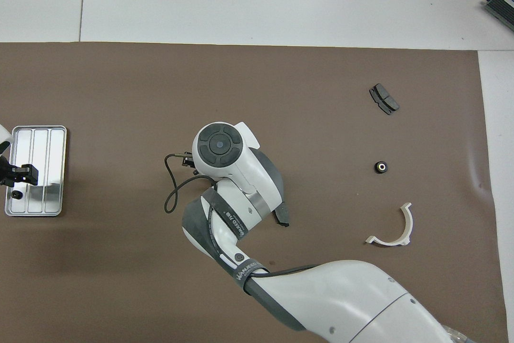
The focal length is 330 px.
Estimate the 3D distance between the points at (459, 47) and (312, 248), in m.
0.719
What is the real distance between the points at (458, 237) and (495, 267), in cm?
12.3
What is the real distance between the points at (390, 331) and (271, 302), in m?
0.137
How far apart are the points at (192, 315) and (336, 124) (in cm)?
63.4
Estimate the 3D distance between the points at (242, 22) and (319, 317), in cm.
82.0
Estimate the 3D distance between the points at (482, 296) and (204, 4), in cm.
109.7
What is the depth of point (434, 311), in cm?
83.9
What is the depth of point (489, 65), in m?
0.929
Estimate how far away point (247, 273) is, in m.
0.456
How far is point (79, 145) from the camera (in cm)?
88.6
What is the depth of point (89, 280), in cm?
83.3
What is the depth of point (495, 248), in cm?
85.5
